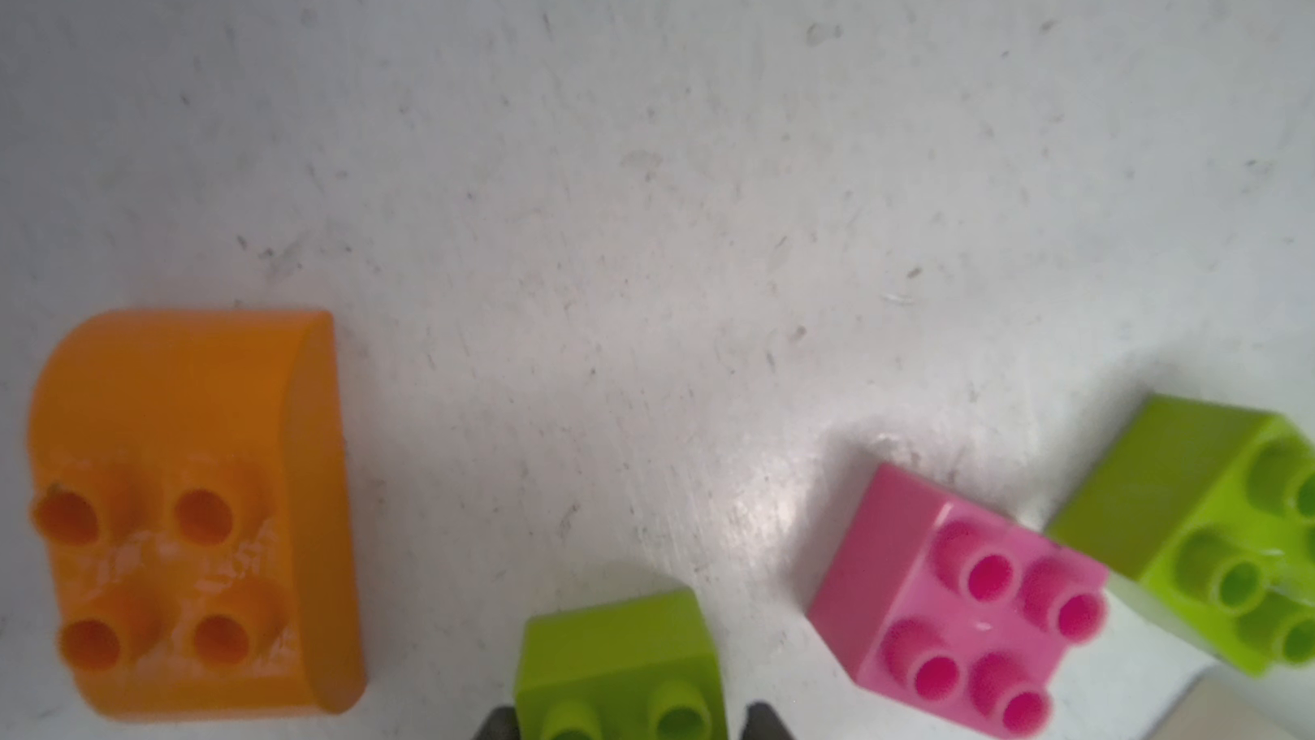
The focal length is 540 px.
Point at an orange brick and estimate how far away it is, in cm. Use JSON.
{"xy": [186, 448], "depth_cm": 7.2}
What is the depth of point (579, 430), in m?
0.094
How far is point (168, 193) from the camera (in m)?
0.083
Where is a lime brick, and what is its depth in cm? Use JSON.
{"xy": [619, 699], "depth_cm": 8.1}
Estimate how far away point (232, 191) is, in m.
0.083
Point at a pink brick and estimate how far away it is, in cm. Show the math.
Position in the image: (955, 604)
Edges: (913, 706), (1003, 518)
Span in pixels = √((1003 - 913)² + (706 - 518)²) = 208 px
Real span ≈ 3.1 cm
Distance = focal length · real span / span in pixels = 540 · 3.1 / 208 = 8.0 cm
